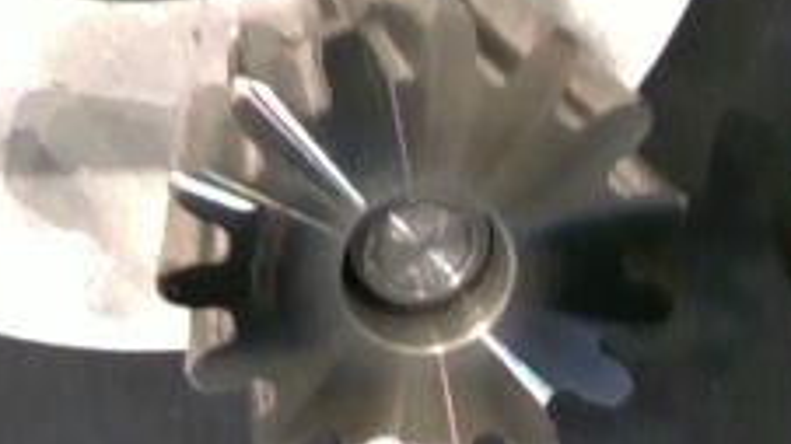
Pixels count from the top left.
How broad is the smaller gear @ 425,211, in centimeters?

Best guess: 4.7 cm.

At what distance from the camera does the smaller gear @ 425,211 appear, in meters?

The depth is 0.115 m.

